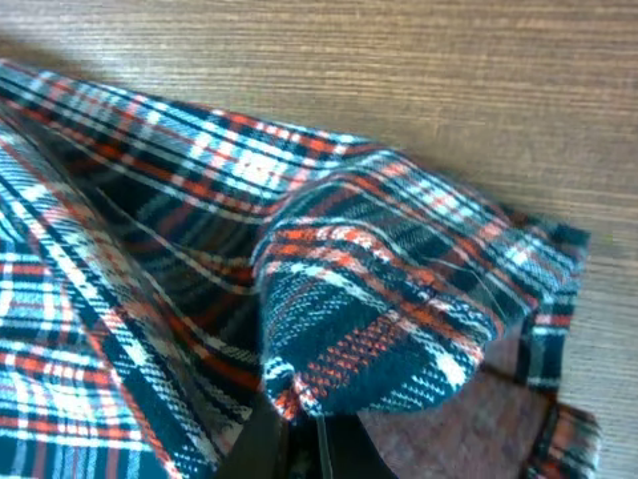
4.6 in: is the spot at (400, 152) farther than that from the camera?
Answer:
yep
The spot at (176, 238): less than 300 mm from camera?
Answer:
yep
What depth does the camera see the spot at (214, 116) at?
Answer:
about 20.4 cm
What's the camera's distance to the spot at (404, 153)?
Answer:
about 19.9 cm
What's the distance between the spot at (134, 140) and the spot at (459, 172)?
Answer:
about 15.4 cm
